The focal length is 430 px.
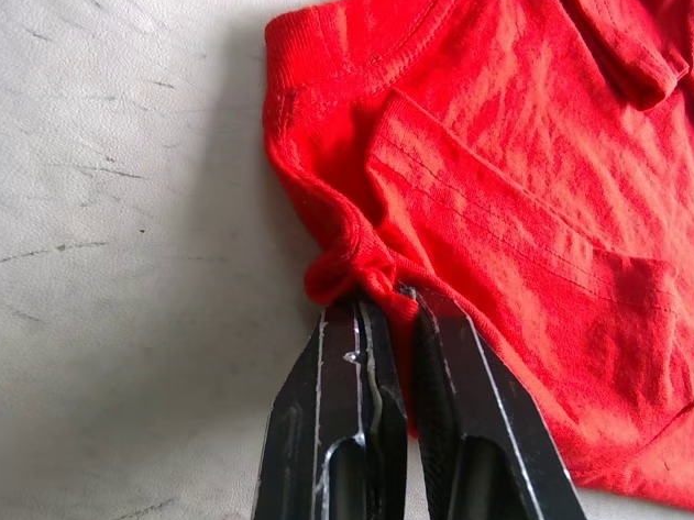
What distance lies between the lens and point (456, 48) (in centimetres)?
13.1

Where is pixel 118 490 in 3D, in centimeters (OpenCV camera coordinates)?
(-4.3, 4.3, 8.0)

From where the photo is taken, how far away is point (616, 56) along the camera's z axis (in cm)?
17.2

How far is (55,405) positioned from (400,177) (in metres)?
0.089

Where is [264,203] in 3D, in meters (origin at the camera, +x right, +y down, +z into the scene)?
(-0.019, -0.013, 0.101)

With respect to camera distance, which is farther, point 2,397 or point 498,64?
point 498,64

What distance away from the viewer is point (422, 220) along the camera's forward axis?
112mm

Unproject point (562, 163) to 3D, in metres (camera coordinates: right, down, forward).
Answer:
(0.076, -0.034, 0.150)

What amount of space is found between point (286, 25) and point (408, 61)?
3.7 centimetres

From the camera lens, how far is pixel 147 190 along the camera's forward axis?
91mm

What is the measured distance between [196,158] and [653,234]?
17.0 centimetres

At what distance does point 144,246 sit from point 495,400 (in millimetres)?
73

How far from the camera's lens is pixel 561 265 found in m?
0.136

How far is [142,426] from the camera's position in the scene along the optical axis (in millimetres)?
84

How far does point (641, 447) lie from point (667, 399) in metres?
0.019

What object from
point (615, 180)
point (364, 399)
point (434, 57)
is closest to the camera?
point (364, 399)

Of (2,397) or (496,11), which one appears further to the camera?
(496,11)

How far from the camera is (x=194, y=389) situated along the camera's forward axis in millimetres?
89

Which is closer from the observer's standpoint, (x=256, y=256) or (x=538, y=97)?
(x=256, y=256)

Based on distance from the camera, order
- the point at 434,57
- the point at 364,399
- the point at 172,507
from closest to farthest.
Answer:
the point at 364,399 < the point at 172,507 < the point at 434,57

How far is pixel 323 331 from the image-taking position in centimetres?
7.3

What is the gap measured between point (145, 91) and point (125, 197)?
0.081ft

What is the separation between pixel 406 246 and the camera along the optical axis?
103 mm
